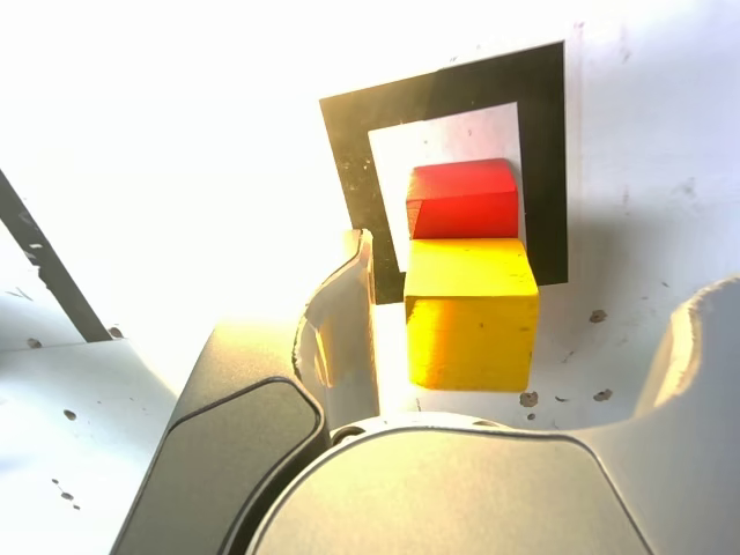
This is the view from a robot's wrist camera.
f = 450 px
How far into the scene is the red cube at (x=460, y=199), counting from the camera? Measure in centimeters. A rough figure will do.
Approx. 16 cm

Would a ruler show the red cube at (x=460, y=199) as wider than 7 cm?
No

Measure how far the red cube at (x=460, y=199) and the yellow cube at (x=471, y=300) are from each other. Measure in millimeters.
Approx. 43 mm

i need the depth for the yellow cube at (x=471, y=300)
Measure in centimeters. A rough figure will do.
Approx. 14 cm

